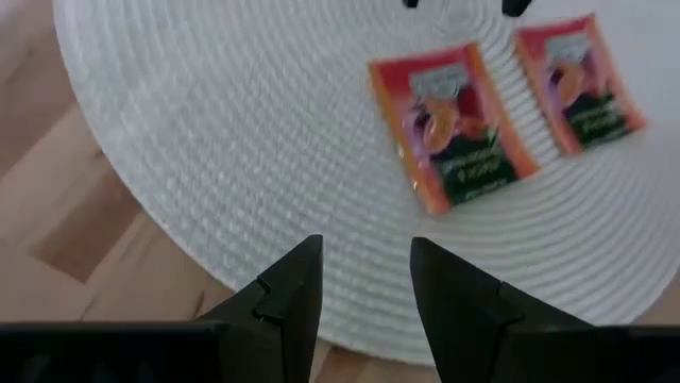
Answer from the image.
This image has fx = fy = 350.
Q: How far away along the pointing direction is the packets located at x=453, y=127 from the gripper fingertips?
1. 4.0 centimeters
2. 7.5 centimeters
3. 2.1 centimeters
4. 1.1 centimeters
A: 2
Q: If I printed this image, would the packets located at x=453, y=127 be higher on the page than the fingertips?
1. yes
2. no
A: 1
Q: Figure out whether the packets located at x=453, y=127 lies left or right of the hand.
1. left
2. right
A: 2
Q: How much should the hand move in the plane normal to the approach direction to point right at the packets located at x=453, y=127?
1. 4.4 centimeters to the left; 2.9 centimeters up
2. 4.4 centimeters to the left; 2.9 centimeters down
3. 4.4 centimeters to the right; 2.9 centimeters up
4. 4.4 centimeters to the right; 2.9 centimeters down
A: 3
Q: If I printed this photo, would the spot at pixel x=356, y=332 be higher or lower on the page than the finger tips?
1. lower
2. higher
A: 1
